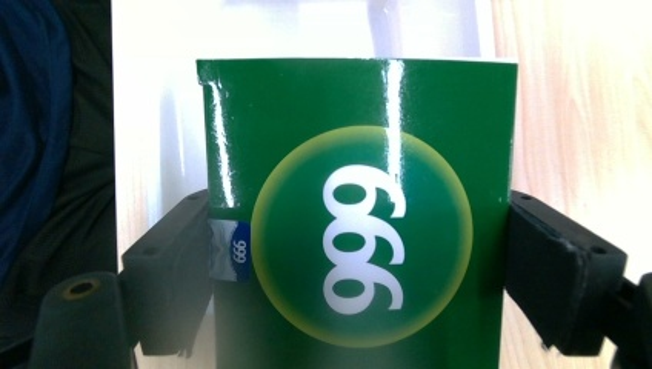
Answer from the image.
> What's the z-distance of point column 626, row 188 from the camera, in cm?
30.6 centimeters
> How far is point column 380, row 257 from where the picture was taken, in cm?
8.2 centimeters
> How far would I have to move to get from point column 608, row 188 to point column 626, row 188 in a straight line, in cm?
1.8 centimeters
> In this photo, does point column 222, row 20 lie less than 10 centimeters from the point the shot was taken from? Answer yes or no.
No
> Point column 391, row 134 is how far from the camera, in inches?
3.1 inches
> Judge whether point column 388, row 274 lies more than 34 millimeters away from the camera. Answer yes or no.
Yes
